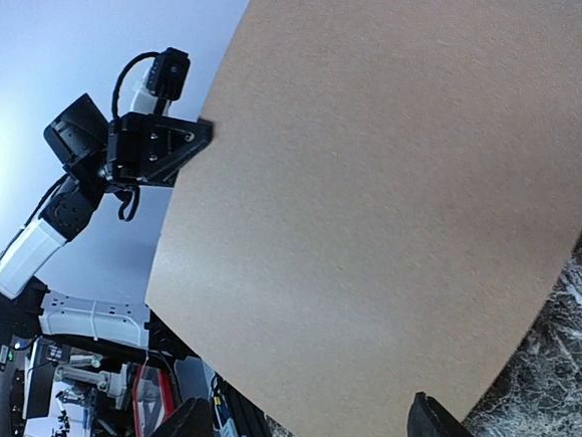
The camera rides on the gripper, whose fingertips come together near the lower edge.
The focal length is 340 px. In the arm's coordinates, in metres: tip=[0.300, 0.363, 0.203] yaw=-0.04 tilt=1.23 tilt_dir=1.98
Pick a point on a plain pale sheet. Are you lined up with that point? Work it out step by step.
Plain pale sheet: at (372, 226)
Going straight down, the gripper lands at: (519, 404)
Gap right in the picture ≈ -0.027 m
Gap up in the picture ≈ 0.114 m
Picture right, in the arm's axes = (cos(yaw), sin(yaw)) = (cos(-0.04), sin(-0.04)) = (0.999, -0.040)
Picture up, in the arm's axes = (-sin(yaw), cos(yaw)) = (0.040, 0.999)
Move = gap right × picture right + gap up × picture up = -0.027 × (0.999, -0.040) + 0.114 × (0.040, 0.999) = (-0.022, 0.115) m
Goal = tip + move = (0.300, 0.363) + (-0.022, 0.115) = (0.278, 0.478) m
Length of the move = √((-0.022)² + 0.115²) = 0.117 m
Lined up (within 0.02 m)? 0.117 ≥ 0.02, so no
